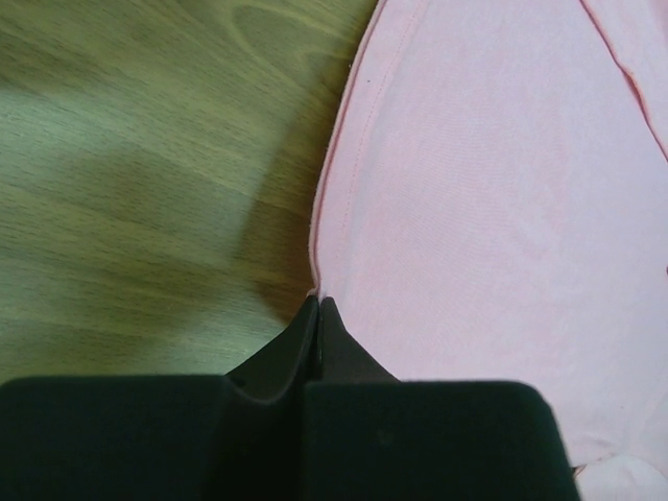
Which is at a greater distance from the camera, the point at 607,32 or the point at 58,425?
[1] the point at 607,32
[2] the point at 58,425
1

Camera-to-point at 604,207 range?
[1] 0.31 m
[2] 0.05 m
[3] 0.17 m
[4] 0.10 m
1

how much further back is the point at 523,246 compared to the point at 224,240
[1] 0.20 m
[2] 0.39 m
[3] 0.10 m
3

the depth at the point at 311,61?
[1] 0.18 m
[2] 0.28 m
1

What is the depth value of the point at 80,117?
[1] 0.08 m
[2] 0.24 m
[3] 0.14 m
3

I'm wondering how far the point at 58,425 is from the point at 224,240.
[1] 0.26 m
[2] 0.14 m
2

